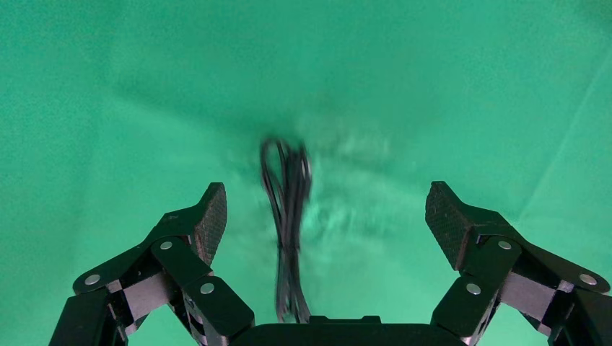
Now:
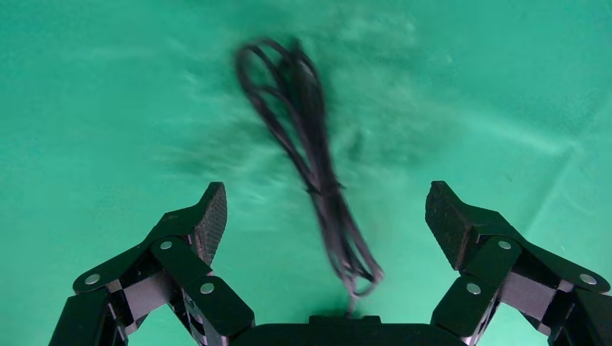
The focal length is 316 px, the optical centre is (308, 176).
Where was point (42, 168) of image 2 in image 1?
[115, 248]
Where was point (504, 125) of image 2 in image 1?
hidden
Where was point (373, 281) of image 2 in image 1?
hidden
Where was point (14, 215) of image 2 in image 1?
hidden
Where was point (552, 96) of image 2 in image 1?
[477, 196]
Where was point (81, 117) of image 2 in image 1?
[145, 215]
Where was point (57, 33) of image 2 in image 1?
[139, 165]
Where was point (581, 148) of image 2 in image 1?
hidden
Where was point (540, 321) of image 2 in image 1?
on the gripper
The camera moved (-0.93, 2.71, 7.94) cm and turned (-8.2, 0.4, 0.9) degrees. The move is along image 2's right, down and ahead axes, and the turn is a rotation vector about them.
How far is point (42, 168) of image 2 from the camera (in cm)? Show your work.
Same point in image 1: (115, 248)
Lens distortion: small
Corrected for the turn = (115, 248) rotated by (8.2, -0.4, -0.9) degrees = (117, 205)
Disparity in x = 117 - 42 = 75 px
Pixels from centre = 117 - 308 = -191 px
Depth = (focal length * move right - pixels from centre * move ahead) / disparity = (316 * (-0.93) - (-191) * 7.94) / 75 = (-293.88 - (-1516.54)) / 75 = 1222.66 / 75 = 16.3 cm
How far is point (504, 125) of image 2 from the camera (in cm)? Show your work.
Same point in image 1: hidden, so can't triangulate
Depth by eye ~ 20.4 cm
